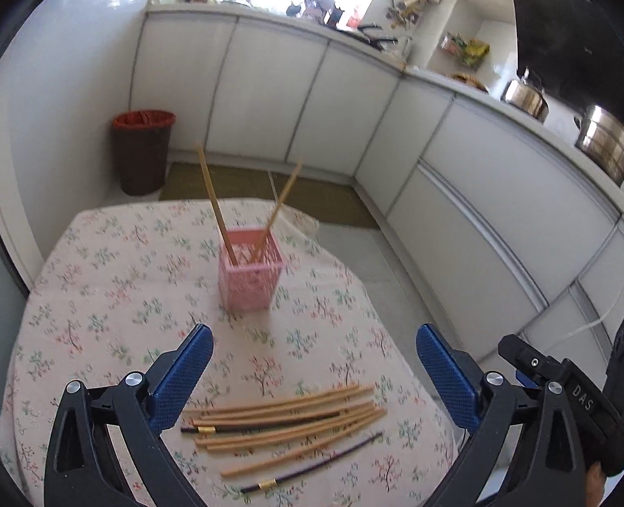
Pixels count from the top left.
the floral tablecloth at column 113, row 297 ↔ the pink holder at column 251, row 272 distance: 22.6 cm
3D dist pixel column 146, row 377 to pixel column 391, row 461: 33.9 cm
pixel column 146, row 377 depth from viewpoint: 6.7 cm
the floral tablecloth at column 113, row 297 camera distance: 28.1 cm
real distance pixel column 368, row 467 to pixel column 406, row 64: 183.6 cm
